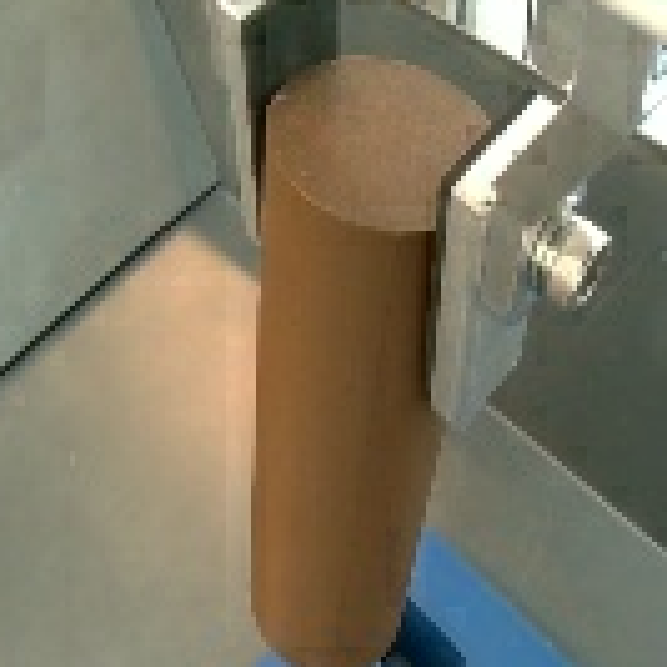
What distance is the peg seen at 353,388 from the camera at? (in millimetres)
133 millimetres

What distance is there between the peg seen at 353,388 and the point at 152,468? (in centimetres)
36.9 centimetres

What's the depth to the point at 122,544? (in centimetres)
45.2 centimetres

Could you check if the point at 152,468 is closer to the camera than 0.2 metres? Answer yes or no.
no

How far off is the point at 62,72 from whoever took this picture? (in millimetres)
570 millimetres

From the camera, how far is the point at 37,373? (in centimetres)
52.6 centimetres

